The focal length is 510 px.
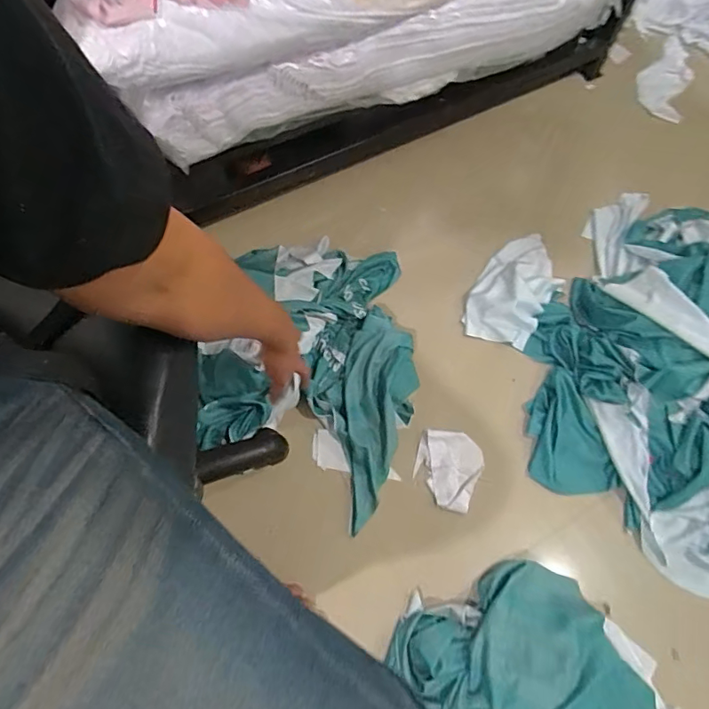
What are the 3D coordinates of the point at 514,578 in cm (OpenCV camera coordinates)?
(24.2, 33.9, 76.7)

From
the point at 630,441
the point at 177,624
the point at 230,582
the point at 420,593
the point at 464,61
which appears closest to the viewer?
the point at 177,624

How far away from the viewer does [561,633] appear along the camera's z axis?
0.73 m

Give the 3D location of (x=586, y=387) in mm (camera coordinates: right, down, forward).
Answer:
(411, 59, 899)

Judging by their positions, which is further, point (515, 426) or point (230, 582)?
point (515, 426)

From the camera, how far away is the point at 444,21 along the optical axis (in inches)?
34.82

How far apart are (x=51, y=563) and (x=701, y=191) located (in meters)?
1.51

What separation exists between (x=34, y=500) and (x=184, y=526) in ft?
0.29

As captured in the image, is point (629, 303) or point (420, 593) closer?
point (420, 593)

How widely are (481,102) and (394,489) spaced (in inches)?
33.35

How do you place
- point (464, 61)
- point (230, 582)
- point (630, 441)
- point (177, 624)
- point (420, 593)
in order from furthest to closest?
point (464, 61)
point (630, 441)
point (420, 593)
point (230, 582)
point (177, 624)

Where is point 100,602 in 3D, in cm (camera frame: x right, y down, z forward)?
(-14.0, 13.7, 28.0)

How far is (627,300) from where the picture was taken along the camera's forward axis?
0.92m

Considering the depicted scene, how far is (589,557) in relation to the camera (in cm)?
82.6

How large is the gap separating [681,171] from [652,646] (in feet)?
3.50

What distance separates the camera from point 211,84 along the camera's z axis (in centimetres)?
78.5

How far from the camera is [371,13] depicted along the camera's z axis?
0.81 m

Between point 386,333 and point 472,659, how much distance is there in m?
0.52

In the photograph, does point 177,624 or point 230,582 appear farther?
point 230,582

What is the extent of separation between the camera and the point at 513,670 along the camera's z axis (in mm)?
689

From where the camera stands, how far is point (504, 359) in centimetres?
95.4

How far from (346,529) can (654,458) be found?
0.53 metres

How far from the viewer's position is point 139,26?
2.258 ft
